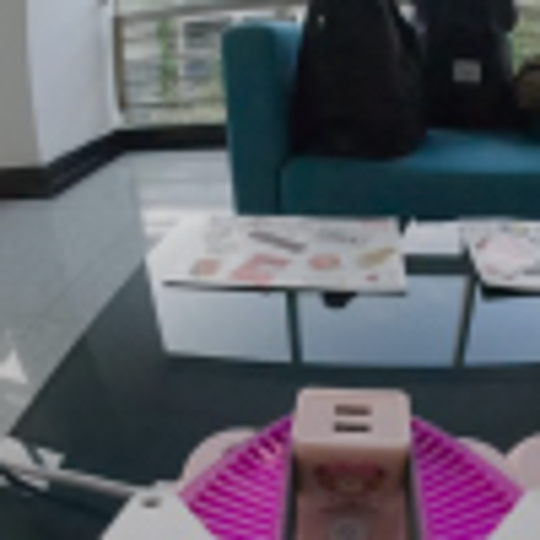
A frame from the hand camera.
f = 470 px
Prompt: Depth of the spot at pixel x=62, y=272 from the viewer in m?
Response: ~1.59 m

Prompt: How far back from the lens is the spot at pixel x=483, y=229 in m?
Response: ~0.46 m

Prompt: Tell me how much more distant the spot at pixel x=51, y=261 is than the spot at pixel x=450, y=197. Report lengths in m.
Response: ~0.90 m

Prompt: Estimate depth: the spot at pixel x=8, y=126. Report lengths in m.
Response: ~2.22 m

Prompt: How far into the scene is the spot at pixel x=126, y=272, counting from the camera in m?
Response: ~1.55 m

